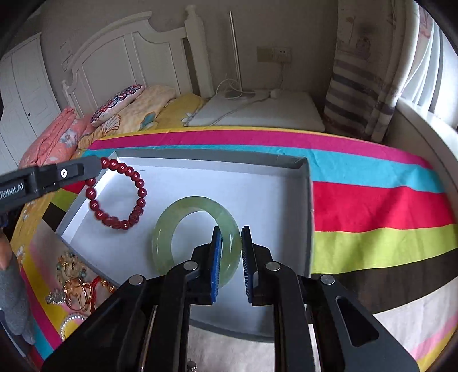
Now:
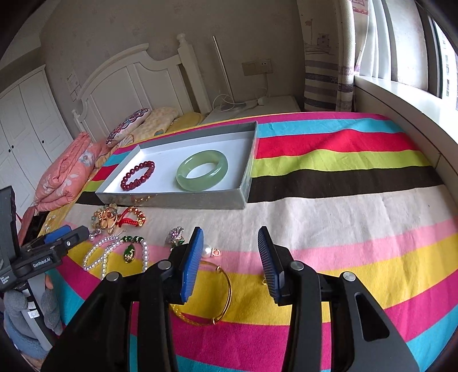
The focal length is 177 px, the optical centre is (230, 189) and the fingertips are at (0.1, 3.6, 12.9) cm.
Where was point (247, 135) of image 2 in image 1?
[285, 173]
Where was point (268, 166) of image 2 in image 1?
[320, 249]
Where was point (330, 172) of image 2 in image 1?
[390, 269]
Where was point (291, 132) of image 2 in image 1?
[343, 177]
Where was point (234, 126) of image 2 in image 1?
[268, 156]
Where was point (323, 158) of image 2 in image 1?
[386, 243]
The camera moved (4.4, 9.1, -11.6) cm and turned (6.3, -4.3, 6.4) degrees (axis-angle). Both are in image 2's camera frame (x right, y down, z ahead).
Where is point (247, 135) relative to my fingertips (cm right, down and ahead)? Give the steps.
In image 1: (285, 173)
Lens distortion: small
With the camera's turn undone = (285, 173) rotated by (-6.3, 4.3, -6.4) degrees = (298, 185)
Parallax in x = 298 - 247 = 51 px
Pixels from centre = 298 - 230 = 68 px
Depth = (focal length · move right - pixels from centre · move ahead) / parallax = (177 · 4.4 - 68 · (-11.6)) / 51 = (778.8 - (-788.8)) / 51 = 1567.6 / 51 = 30.7 cm
Right of the camera ≈ 3.1 cm
Down from the camera ≈ -9.6 cm
From the fingertips = (right, down, depth) - fingertips = (3.1, -9.6, 30.7) - (0.1, 3.6, 12.9) = (3.0, -13.2, 17.8) cm
Would closing now pinch that exact spot? no
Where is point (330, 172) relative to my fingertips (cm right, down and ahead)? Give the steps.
In image 1: (390, 269)
Lens distortion: too large to triangulate
Depth by eye ≈ 19.8 cm
Right of the camera ≈ 12.8 cm
Down from the camera ≈ -2.0 cm
From the fingertips = (right, down, depth) - fingertips = (12.8, -2.0, 19.8) - (0.1, 3.6, 12.9) = (12.7, -5.6, 6.9) cm
Would closing now pinch that exact spot? no
